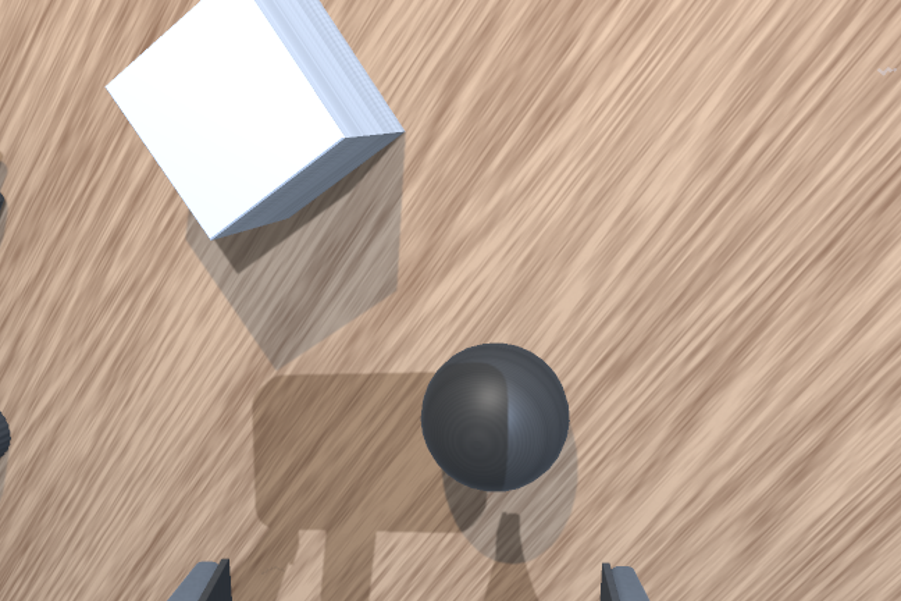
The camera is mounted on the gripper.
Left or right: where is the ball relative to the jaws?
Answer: right
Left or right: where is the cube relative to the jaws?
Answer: left
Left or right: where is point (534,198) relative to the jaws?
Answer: right
